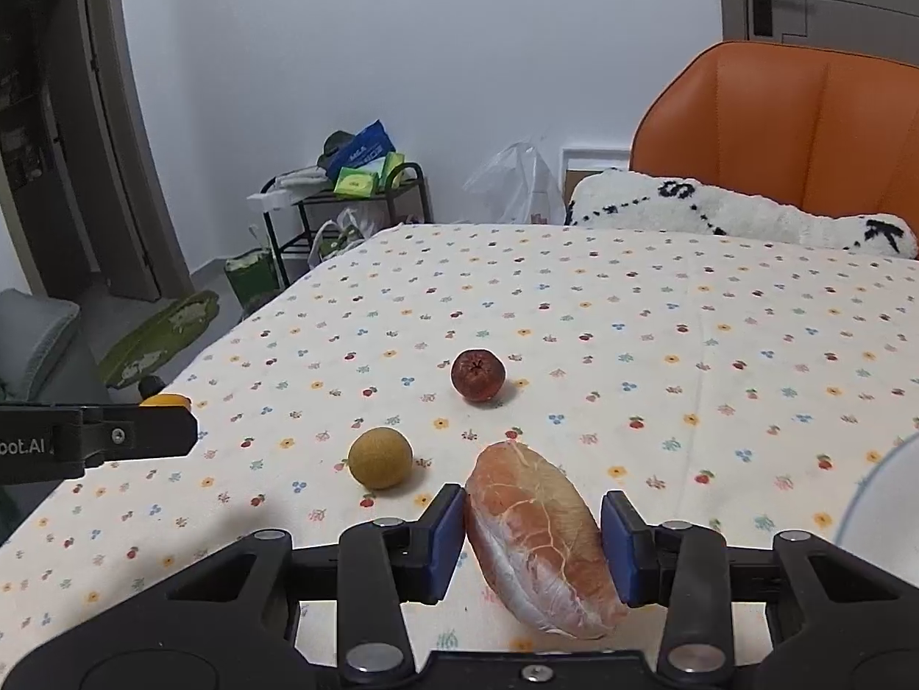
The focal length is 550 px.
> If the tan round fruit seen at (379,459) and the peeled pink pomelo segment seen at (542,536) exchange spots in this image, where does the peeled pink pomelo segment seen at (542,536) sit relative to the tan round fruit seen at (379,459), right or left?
left
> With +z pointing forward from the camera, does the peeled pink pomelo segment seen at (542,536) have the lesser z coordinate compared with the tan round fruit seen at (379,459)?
yes
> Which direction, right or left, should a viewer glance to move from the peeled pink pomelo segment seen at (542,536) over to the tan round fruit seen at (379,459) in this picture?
left
